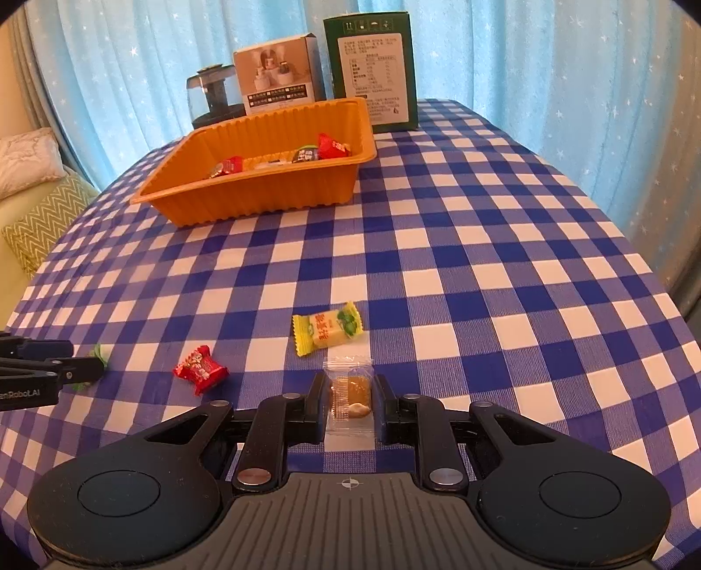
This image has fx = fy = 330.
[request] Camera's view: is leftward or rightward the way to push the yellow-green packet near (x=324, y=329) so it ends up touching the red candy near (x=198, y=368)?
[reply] Leftward.
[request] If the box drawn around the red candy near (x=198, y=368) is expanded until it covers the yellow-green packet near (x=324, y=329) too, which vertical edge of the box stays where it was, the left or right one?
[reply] Left.
